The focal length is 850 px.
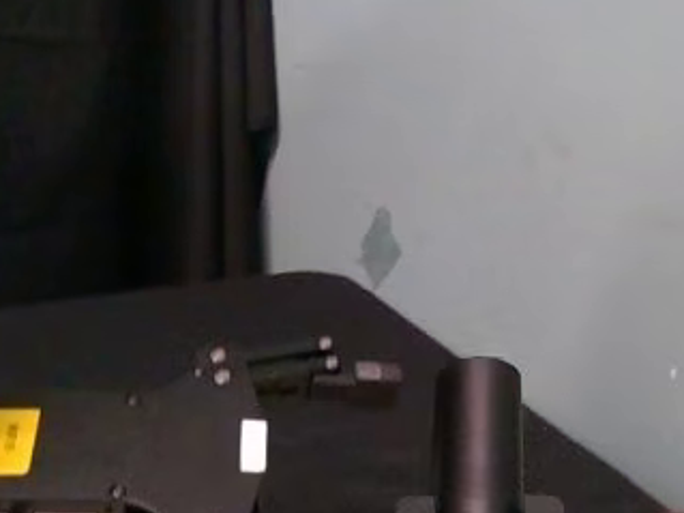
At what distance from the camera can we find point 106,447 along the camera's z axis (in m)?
0.28

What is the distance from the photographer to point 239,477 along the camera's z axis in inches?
10.79

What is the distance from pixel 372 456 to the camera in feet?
1.72

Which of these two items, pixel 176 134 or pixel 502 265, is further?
pixel 176 134

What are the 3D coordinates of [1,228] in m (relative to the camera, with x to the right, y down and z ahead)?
(-0.324, -0.027, 0.849)

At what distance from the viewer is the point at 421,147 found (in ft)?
2.19

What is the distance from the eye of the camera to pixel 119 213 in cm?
90.3

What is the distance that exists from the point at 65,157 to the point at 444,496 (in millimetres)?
769

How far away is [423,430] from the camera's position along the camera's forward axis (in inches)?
21.76

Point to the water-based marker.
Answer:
(481, 451)

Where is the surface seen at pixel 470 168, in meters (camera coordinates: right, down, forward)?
(0.095, -0.065, 0.616)

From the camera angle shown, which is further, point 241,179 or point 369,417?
point 241,179

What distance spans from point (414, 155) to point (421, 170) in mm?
15

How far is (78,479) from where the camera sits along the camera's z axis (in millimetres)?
267

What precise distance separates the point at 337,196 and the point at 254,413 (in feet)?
1.71

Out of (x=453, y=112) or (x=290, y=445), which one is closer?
(x=290, y=445)

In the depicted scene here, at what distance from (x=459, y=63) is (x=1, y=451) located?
440 millimetres

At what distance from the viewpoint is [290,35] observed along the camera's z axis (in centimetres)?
84.6
